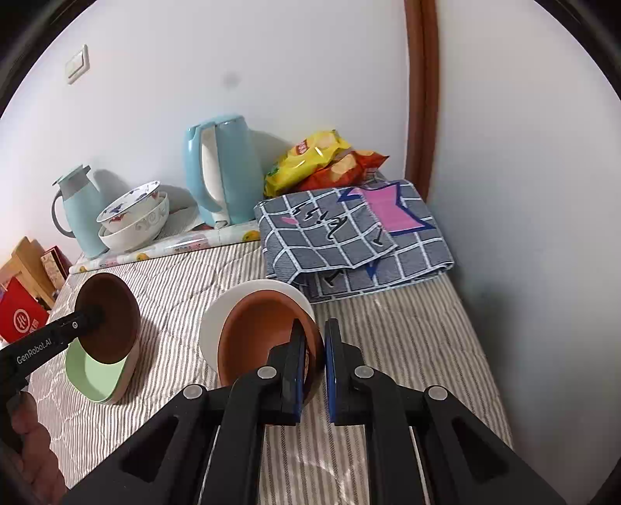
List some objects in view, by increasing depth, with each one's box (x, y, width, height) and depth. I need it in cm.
1. white bowl: [199, 279, 116, 93]; 24.0 cm
2. gray plaid cloth: [255, 176, 199, 127]; 33.2 cm
3. red snack bag: [291, 151, 97, 41]; 35.8 cm
4. white bowl: [97, 181, 63, 52]; 36.0 cm
5. blue electric kettle: [185, 115, 78, 113]; 36.5 cm
6. white bowl: [99, 192, 71, 61]; 37.5 cm
7. yellow snack bag: [264, 130, 87, 68]; 40.3 cm

